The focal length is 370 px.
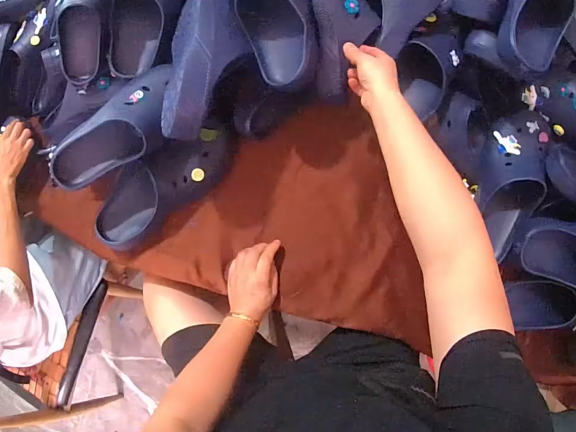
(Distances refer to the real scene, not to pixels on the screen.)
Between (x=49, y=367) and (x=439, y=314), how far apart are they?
891 mm

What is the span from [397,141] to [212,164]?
31.1 cm

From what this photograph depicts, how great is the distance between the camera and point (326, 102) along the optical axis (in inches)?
24.34

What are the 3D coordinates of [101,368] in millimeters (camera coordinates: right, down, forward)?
(-671, 570, 1131)

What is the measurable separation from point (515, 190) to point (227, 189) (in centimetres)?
50.2

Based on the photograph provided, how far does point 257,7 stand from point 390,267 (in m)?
0.476

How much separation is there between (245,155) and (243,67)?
0.156 meters

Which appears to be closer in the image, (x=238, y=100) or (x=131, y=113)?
(x=131, y=113)

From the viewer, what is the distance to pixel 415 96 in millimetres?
605

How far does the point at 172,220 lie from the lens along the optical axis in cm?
59.1

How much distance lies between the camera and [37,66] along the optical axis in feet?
1.966

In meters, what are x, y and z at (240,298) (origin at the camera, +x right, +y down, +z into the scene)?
(-0.073, 0.129, 0.558)

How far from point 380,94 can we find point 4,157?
66.1cm

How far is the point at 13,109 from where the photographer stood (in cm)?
61.1

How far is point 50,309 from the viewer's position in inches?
27.09

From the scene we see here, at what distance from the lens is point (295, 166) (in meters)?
0.619

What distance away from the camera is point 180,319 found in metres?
0.640

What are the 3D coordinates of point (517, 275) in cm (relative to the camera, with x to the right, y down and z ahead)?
(40.4, 10.3, 53.9)

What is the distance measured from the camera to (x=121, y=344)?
1179 millimetres
